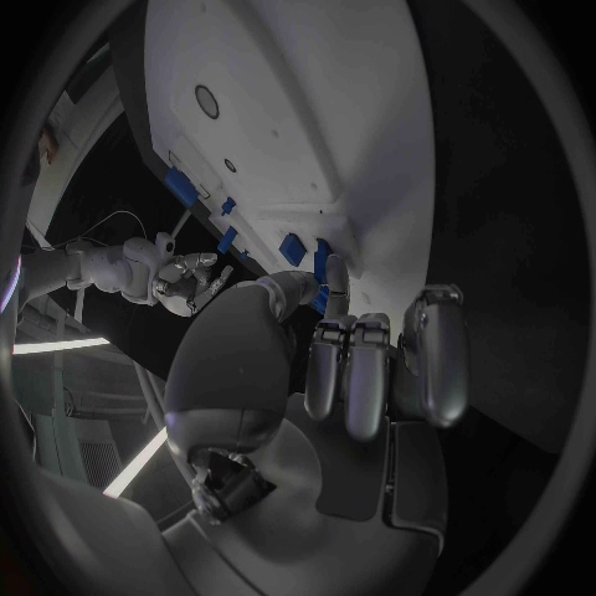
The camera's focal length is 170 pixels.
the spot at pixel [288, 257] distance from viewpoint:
0.154 metres
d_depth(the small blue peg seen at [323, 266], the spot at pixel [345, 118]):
0.075 metres
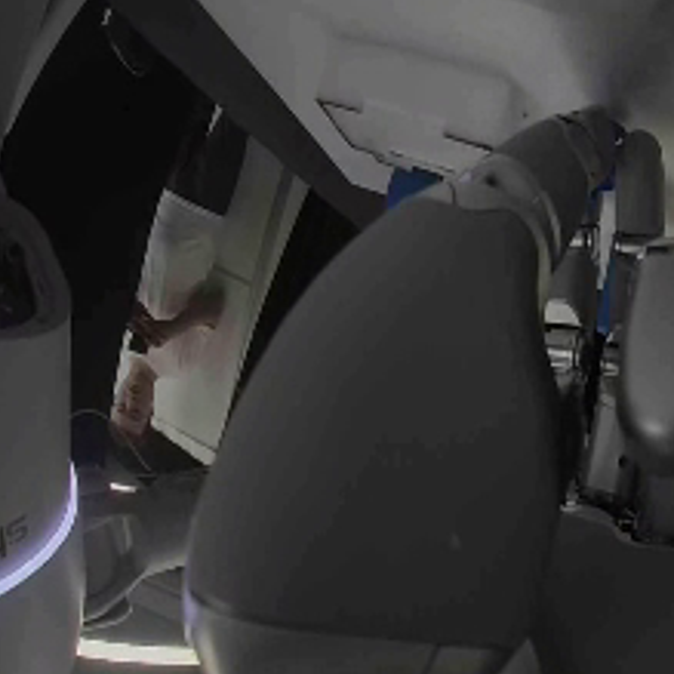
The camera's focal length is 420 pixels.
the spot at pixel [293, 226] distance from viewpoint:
1.629 metres
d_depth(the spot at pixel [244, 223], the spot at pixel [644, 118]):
1.713 metres
